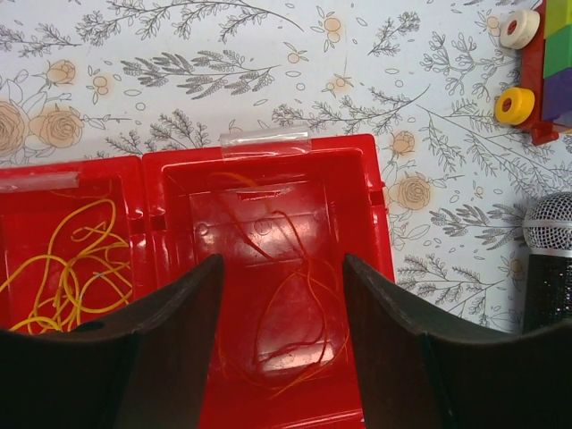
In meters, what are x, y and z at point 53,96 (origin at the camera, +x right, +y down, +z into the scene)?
(-0.161, -0.084, 0.239)

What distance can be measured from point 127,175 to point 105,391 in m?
0.128

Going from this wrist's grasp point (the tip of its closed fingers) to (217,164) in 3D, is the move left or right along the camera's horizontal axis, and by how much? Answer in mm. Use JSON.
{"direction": "left", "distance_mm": 33}

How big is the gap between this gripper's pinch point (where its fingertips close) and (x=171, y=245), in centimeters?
5.8

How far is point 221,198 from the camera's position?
248 mm

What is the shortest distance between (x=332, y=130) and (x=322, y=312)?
135 millimetres

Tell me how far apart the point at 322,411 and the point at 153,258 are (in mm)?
137

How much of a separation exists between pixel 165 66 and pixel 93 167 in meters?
0.121

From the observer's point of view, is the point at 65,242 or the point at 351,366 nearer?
the point at 65,242

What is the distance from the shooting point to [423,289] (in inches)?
10.52

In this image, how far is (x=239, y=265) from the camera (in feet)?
0.812

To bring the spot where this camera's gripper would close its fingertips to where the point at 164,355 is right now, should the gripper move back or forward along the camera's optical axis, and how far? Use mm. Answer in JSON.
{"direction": "back", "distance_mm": 70}

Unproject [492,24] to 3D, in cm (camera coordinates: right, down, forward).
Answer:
(17.2, -16.2, 29.0)

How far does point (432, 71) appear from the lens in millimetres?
279

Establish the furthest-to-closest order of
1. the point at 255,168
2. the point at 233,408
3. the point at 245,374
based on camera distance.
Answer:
the point at 245,374, the point at 233,408, the point at 255,168

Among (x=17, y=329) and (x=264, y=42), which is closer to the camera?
(x=17, y=329)

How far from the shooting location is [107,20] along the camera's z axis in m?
0.247

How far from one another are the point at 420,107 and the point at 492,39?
0.090 meters

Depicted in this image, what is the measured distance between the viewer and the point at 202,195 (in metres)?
0.246

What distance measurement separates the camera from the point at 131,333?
0.219 ft

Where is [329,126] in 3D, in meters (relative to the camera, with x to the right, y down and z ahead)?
(0.032, -0.069, 0.265)

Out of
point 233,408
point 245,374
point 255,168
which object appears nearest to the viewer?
point 255,168

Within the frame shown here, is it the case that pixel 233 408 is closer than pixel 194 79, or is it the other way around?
pixel 233 408

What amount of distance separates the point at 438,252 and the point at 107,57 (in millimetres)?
283

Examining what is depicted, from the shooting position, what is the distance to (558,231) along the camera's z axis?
0.799ft

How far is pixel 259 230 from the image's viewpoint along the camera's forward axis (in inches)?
9.88

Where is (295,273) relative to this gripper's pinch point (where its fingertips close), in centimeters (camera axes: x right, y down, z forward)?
(0.8, 2.1, 10.4)
